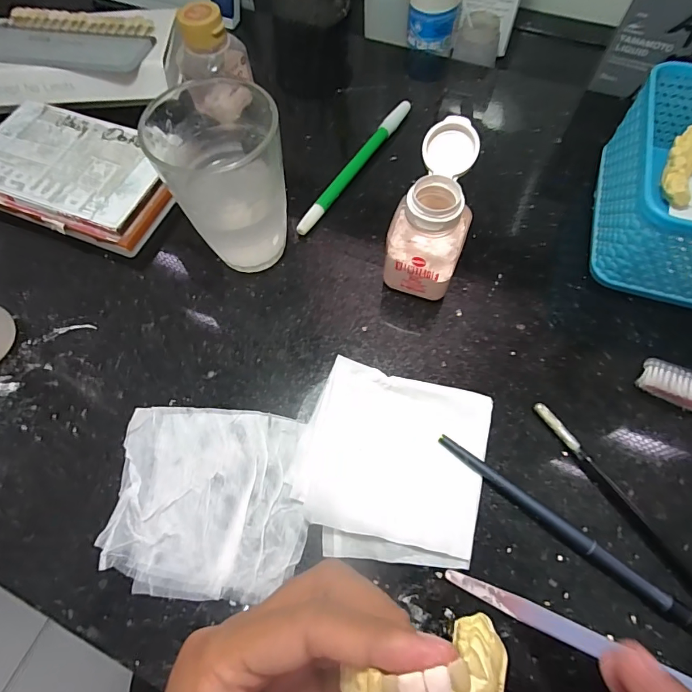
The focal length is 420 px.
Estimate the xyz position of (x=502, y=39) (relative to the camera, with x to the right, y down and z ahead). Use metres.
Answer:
(0.138, -0.268, 0.366)

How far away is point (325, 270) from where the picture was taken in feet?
0.907

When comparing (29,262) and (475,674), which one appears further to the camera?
(29,262)

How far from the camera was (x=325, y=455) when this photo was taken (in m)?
0.218

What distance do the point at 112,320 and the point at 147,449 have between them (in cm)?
9.1

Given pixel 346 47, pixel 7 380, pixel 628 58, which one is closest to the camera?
pixel 7 380

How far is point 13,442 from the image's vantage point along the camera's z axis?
0.766 ft

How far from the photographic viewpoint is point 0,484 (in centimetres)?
22.5

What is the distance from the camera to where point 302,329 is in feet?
0.847

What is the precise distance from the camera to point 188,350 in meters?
0.255

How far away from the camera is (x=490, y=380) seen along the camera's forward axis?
241 mm

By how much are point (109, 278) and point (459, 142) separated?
0.233 metres

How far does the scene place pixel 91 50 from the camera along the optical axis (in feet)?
1.052

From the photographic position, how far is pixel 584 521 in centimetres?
20.8

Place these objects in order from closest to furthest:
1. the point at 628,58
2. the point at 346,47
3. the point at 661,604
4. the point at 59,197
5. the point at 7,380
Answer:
the point at 661,604, the point at 7,380, the point at 59,197, the point at 628,58, the point at 346,47

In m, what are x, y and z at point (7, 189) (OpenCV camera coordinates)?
(-0.231, -0.107, 0.285)

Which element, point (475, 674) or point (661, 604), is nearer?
point (475, 674)

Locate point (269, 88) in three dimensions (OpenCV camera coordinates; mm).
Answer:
(-86, -290, 471)

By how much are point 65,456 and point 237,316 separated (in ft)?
0.401

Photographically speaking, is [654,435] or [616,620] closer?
[616,620]

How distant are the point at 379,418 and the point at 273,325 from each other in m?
0.089

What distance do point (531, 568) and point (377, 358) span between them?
0.130 metres

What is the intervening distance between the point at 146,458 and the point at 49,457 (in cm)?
5.5
